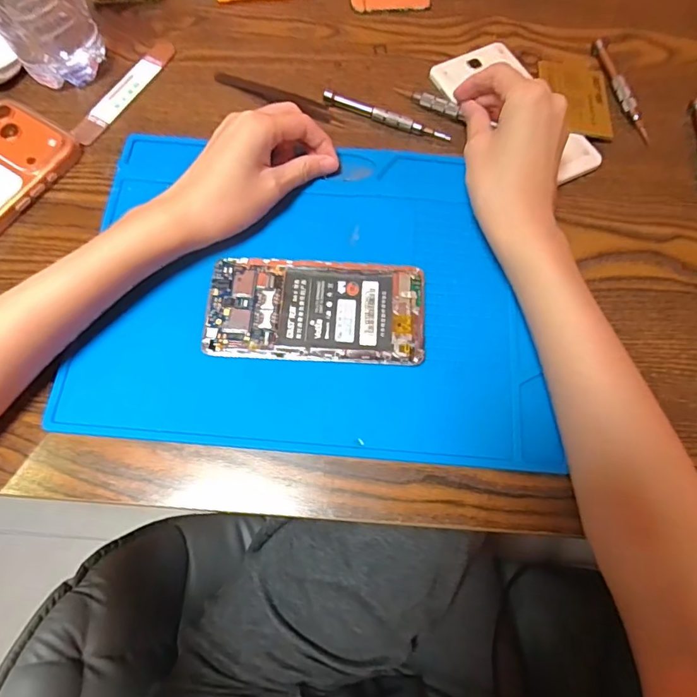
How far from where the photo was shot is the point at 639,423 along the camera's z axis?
0.829 ft

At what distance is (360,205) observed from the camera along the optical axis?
1.145ft

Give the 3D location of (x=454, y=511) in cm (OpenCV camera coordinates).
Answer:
(6.2, 9.5, 28.2)

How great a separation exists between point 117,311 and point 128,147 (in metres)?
0.140

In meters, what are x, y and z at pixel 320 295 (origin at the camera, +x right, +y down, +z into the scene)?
(-0.019, -0.035, 0.323)

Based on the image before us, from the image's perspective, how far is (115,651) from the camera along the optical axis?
0.461m

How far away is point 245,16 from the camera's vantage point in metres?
0.423

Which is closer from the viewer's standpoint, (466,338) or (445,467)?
(445,467)

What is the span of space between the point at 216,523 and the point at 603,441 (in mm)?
489

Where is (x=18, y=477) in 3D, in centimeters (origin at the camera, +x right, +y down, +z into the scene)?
(-19.5, 7.6, 28.5)

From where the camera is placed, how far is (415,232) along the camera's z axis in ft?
1.123

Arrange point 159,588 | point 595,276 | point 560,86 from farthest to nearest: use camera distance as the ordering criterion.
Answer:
point 159,588, point 560,86, point 595,276

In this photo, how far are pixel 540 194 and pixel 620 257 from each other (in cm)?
9.1

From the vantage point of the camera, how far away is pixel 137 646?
0.479 metres

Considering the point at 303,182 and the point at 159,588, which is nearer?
the point at 303,182

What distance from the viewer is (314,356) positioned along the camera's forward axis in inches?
12.06

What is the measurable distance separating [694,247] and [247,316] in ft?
1.037

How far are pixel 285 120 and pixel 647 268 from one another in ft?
0.878

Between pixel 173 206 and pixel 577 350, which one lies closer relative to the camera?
pixel 577 350

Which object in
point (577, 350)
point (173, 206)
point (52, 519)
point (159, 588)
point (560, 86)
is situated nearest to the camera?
point (577, 350)

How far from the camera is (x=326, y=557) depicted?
1.353 ft

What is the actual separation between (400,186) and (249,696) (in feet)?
1.436

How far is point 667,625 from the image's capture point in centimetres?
22.5
